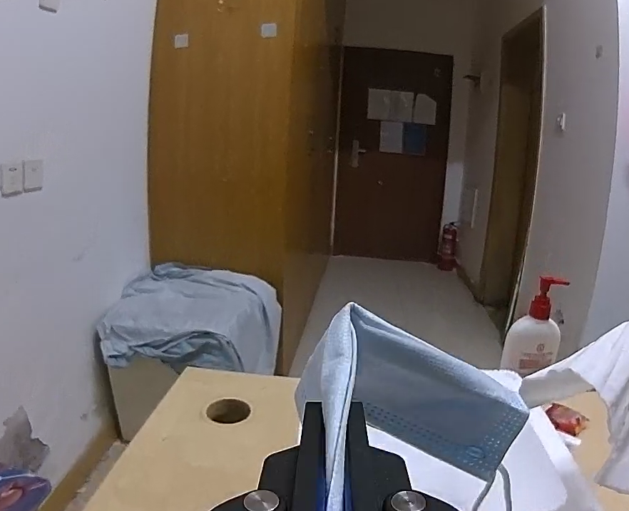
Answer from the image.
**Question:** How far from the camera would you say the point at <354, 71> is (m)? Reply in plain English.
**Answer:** The depth of the point at <354, 71> is 3.91 m.

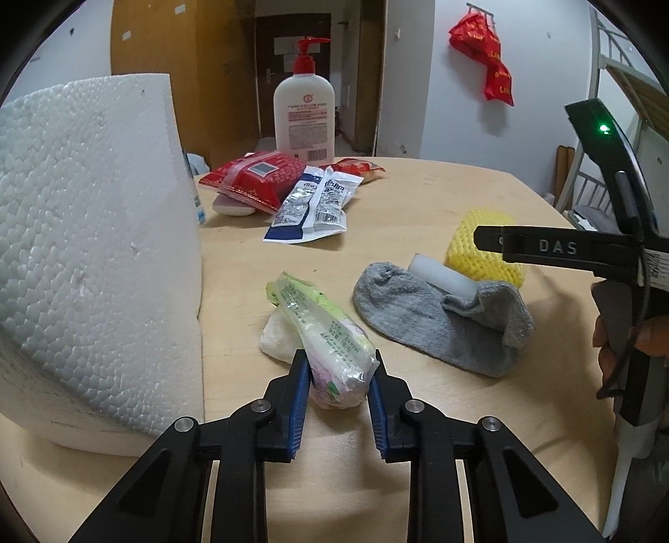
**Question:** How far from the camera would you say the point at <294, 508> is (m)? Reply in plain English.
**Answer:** The depth of the point at <294, 508> is 0.09 m.

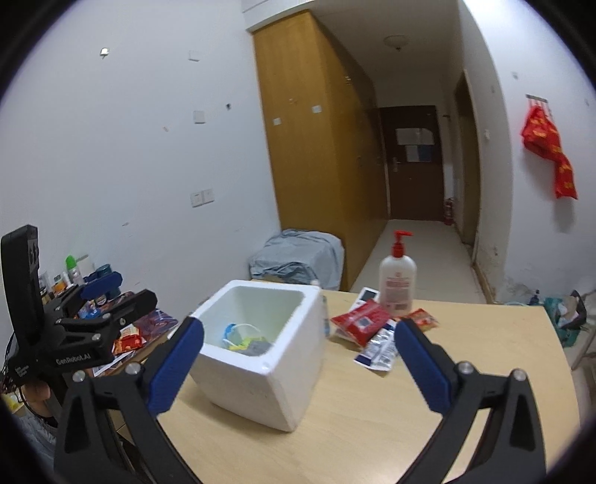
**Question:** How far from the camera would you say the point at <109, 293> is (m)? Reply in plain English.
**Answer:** The depth of the point at <109, 293> is 0.74 m.

